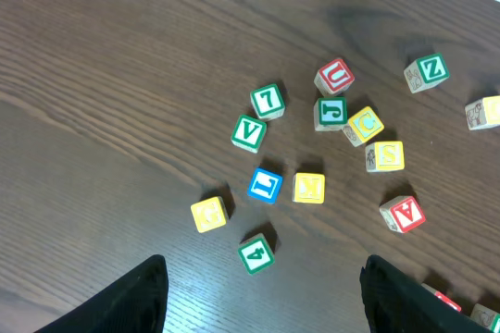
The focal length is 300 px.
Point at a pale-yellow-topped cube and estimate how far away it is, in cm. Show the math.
Position in the image: (209, 213)
Edges: (195, 219), (225, 209)
Span in pixels = √((225 − 195)² + (219 − 209)²) = 32 px
Actual span ≈ 3.3 cm
Depth = focal length × actual span ÷ span in pixels = 300 × 3.3 ÷ 32 = 30.9 cm
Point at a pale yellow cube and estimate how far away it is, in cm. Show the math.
Position in the image: (384, 153)
Edges: (366, 156), (403, 156)
Span in pixels = 403 − 366 = 37 px
Actual span ≈ 3.7 cm
Depth = focal length × actual span ÷ span in pixels = 300 × 3.7 ÷ 37 = 30.0 cm
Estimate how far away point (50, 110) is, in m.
0.352
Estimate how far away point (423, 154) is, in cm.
34.6
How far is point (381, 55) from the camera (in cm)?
35.7
